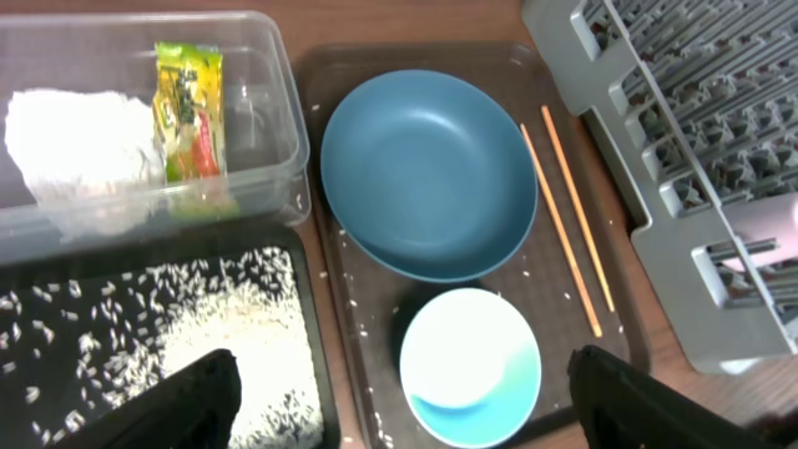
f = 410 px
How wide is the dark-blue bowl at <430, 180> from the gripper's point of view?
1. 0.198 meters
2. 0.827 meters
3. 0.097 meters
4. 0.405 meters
1. 0.198 meters
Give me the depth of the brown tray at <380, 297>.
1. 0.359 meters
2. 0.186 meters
1. 0.359 meters
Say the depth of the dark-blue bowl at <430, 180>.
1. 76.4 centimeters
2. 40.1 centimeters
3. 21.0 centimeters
2. 40.1 centimeters
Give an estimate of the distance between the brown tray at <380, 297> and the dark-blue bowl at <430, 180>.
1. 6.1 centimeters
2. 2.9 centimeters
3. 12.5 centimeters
3. 12.5 centimeters
